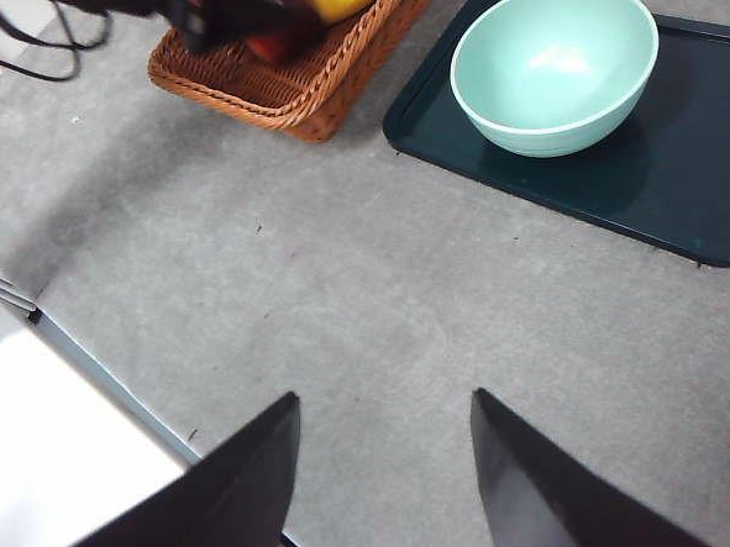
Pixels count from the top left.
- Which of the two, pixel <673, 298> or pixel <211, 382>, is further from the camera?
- That would be pixel <211, 382>.
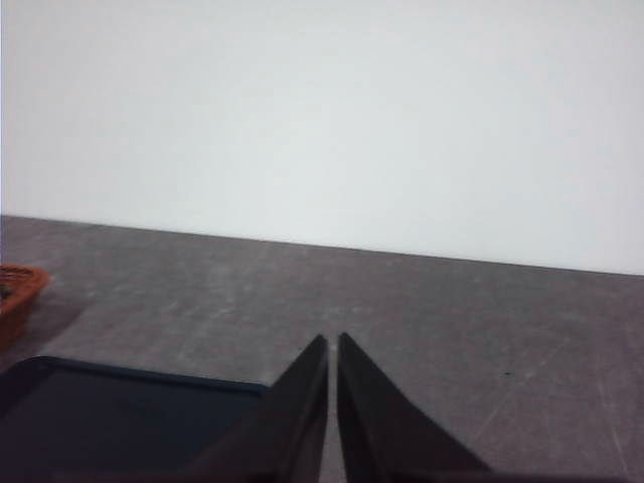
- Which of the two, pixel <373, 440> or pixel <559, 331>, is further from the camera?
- That would be pixel <559, 331>.
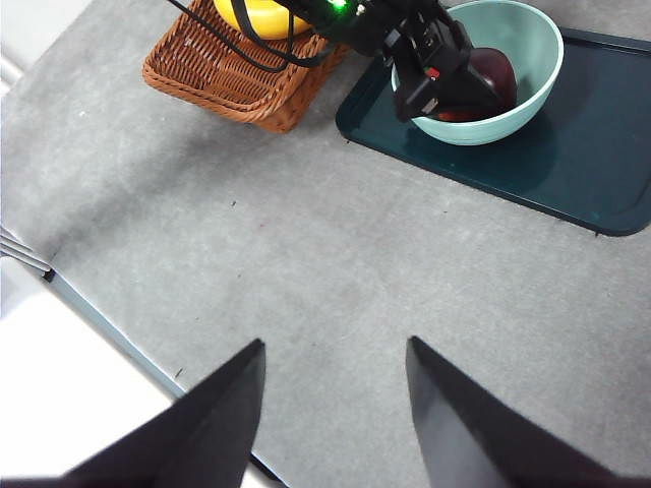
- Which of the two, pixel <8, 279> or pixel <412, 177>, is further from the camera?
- That would be pixel <8, 279>.
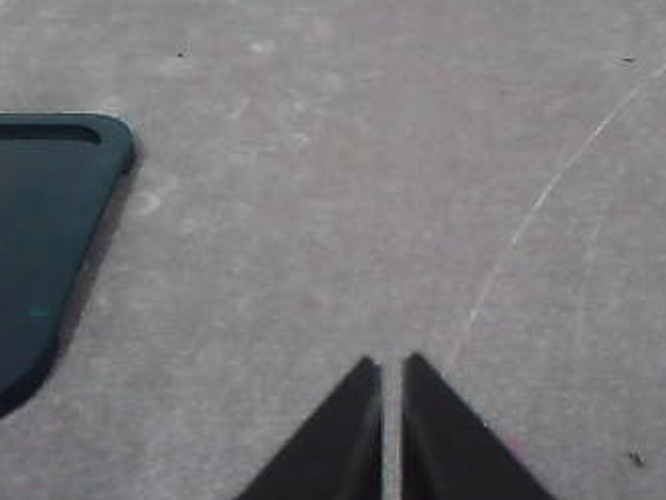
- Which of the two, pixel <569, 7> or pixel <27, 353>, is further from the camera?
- That would be pixel <569, 7>.
